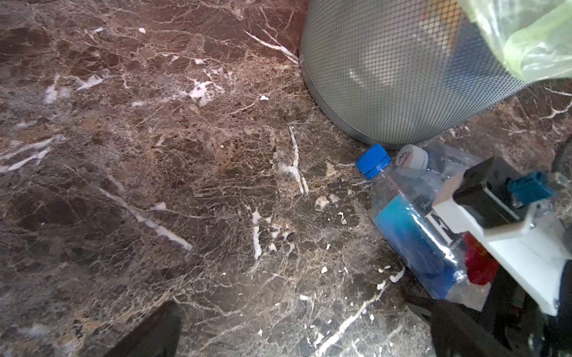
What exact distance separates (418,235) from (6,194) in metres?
0.318

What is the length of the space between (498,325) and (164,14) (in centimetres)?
38.7

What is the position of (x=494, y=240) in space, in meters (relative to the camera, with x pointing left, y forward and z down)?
(-0.129, 0.150, 0.035)

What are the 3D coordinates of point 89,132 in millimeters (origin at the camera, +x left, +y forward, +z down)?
(164, 226, -37)

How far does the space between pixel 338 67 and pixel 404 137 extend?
0.331 feet

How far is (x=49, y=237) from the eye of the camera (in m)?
0.198

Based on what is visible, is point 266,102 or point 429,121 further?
point 266,102

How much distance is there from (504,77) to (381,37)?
0.093m

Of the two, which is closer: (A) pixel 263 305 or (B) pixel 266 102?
(A) pixel 263 305

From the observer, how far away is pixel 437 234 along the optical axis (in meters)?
0.206

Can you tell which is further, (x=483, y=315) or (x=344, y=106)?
(x=344, y=106)

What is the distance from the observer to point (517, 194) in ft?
0.467

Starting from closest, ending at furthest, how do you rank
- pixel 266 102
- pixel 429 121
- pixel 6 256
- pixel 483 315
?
pixel 483 315 < pixel 6 256 < pixel 429 121 < pixel 266 102

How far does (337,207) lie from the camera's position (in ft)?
0.852

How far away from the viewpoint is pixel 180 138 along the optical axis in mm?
242

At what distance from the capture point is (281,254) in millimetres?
233

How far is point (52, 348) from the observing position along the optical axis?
181 mm

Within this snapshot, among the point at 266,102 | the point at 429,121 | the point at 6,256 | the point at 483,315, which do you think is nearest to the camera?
the point at 483,315

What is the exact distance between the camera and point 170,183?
0.751 feet

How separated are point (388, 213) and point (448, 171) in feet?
0.254

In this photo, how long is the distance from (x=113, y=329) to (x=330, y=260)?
0.171 metres

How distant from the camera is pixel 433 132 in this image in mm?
262

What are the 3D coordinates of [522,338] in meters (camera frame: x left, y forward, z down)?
(-0.143, 0.148, 0.090)
